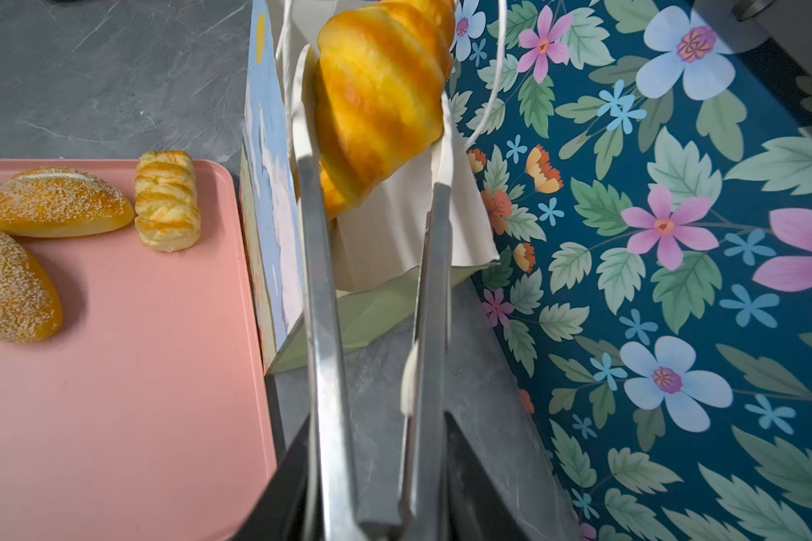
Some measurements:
Input: If the camera moved only as far as the braided bun is away, would it still fall short of the striped croissant?
A: yes
B: no
Output: B
Input: If the photo were rotated 180 degrees, which side of the striped croissant would the braided bun be on, left or right?
A: left
B: right
Output: B
Input: If this photo were rotated 90 degrees counterclockwise, would the braided bun end up above or below the striped croissant?
A: above
B: below
Output: B
